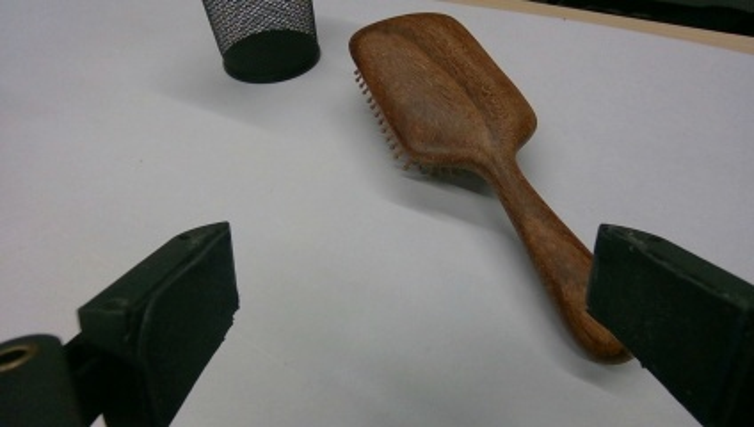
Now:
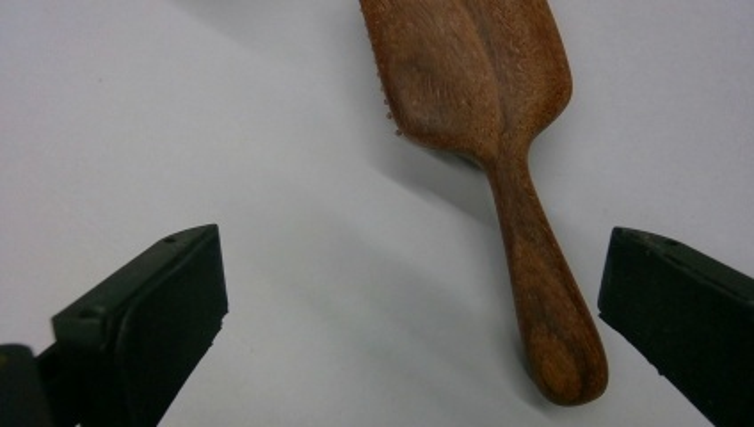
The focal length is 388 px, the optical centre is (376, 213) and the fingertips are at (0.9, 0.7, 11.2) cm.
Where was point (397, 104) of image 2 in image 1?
[403, 134]
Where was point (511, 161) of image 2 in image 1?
[503, 162]
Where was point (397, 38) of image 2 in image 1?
[397, 93]
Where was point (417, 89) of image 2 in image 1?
[418, 121]
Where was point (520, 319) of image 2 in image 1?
[546, 285]
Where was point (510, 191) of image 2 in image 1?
[509, 184]
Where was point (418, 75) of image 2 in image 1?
[418, 112]
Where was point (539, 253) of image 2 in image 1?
[548, 225]
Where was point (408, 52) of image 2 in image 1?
[407, 100]
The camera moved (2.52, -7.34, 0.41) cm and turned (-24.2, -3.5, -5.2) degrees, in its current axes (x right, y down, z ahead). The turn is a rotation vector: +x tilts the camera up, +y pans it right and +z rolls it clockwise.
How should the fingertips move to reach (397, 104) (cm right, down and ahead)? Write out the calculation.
Match in image 1: (403, 134)
Lens distortion: small
With the camera's turn undone = (403, 134) rotated by (24.2, 3.5, 5.2) degrees = (453, -62)
Shift in y = -62 - 104 = -166 px
Pixels from centre = -62 - 213 = -275 px
Depth = (focal length * move down - pixels from centre * move ahead) / shift = (388 * (-7.34) - (-275) * 0.41) / (-166) = (-2847.92 - (-112.75)) / (-166) = -2735.17 / (-166) = 16.5 cm
Right of the camera = (x - centre x) * depth / focal length = (397 - 376) * 16.5 / 388 = 0.9 cm
Down from the camera = (y - centre y) * depth / focal length = (104 - 213) * 16.5 / 388 = -4.6 cm
From the fingertips = (right, down, depth) - fingertips = (0.9, -4.6, 16.5) - (0.9, 0.7, 11.2) = (0.0, -5.3, 5.3) cm
Is that point where the fingertips would close? no
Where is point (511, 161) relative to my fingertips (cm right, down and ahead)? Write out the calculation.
Match in image 1: (503, 162)
Lens distortion: small
With the camera's turn undone = (503, 162) rotated by (24.2, 3.5, 5.2) degrees = (566, -14)
Shift in y = -14 - 161 = -175 px
Pixels from centre = -14 - 213 = -227 px
Depth = (focal length * move down - pixels from centre * move ahead) / shift = (388 * (-7.34) - (-227) * 0.41) / (-175) = (-2847.92 - (-93.07)) / (-175) = -2754.85 / (-175) = 15.7 cm
Right of the camera = (x - centre x) * depth / focal length = (511 - 376) * 15.7 / 388 = 5.5 cm
Down from the camera = (y - centre y) * depth / focal length = (161 - 213) * 15.7 / 388 = -2.1 cm
From the fingertips = (right, down, depth) - fingertips = (5.5, -2.1, 15.7) - (0.9, 0.7, 11.2) = (4.6, -2.8, 4.5) cm
Is that point where the fingertips would close? no
